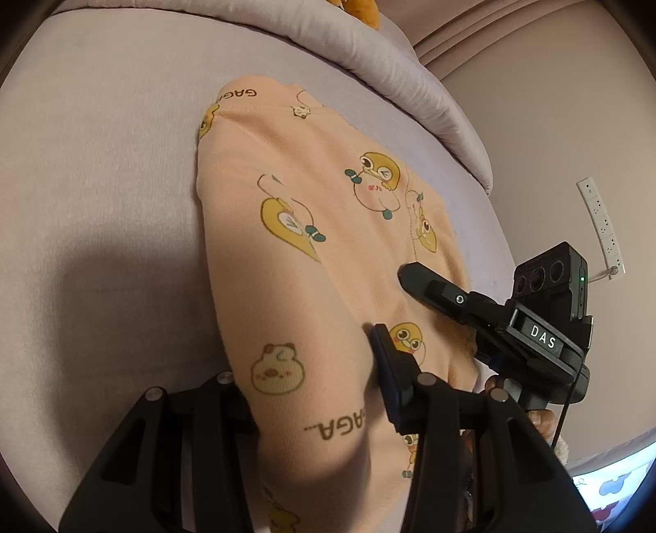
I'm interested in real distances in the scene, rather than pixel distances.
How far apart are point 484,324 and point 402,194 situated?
0.112 metres

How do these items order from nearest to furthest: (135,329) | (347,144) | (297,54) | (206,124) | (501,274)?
1. (135,329)
2. (206,124)
3. (347,144)
4. (297,54)
5. (501,274)

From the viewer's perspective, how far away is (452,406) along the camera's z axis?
62mm

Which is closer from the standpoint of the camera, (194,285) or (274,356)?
(274,356)

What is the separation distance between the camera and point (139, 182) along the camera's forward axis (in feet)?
0.289

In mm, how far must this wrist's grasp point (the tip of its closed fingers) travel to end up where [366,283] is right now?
33

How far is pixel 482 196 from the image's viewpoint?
0.520m

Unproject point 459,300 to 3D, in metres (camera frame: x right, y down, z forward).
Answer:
(0.085, 0.022, 0.144)

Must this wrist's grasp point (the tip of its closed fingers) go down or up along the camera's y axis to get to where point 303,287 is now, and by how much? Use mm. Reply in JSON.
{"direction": "up", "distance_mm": 28}

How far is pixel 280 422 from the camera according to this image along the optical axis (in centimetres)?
6.5

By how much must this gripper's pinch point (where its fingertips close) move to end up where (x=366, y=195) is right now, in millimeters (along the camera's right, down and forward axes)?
(25, -81, 26)

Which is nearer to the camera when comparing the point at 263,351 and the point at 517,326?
the point at 263,351

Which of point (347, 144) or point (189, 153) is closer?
point (189, 153)

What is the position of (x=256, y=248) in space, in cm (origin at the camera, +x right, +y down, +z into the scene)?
(-2.6, -0.7, 8.8)

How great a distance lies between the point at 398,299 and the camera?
0.475ft

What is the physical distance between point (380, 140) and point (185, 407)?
297mm

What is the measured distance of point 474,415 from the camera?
0.203ft

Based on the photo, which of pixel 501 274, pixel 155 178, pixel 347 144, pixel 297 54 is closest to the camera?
pixel 155 178

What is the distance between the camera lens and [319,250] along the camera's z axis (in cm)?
12.6

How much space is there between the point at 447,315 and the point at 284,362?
0.124 m

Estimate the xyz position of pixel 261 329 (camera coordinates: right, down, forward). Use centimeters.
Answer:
(-2.1, 2.0, 7.7)

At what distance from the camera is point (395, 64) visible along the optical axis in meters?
0.275

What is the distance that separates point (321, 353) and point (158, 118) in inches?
5.91

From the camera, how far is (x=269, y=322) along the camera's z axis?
0.078 metres

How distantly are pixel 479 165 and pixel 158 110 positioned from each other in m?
0.616

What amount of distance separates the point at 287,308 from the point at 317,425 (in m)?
0.039

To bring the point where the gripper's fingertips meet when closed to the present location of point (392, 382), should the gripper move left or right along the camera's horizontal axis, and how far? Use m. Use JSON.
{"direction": "right", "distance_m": 0.024}
